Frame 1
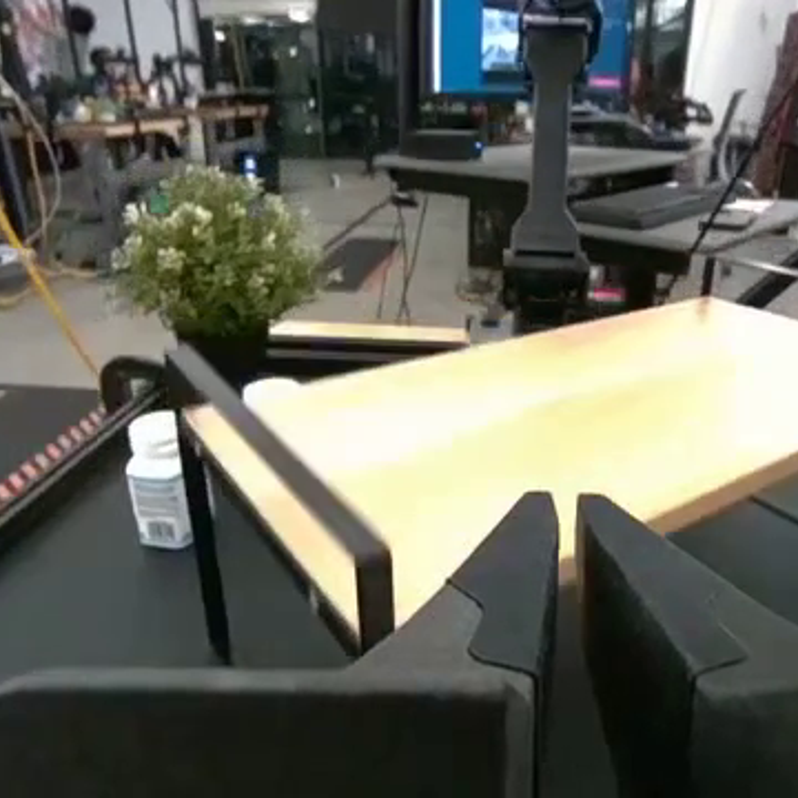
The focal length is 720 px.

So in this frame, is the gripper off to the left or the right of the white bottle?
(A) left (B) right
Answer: B
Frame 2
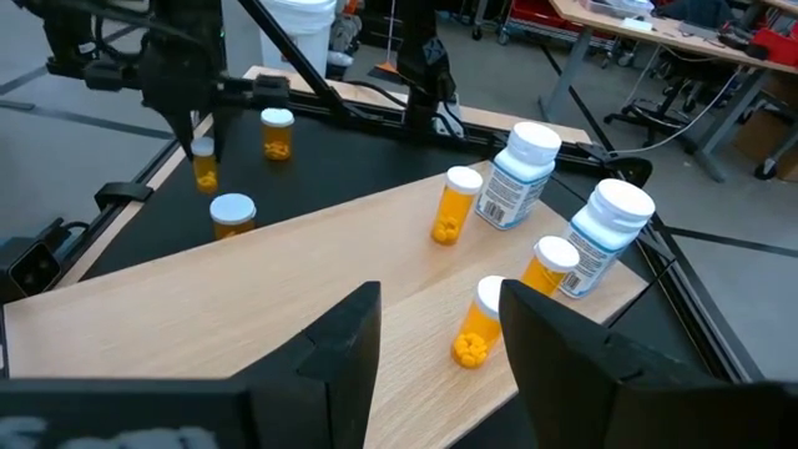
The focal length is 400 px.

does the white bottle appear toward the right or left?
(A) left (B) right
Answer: B
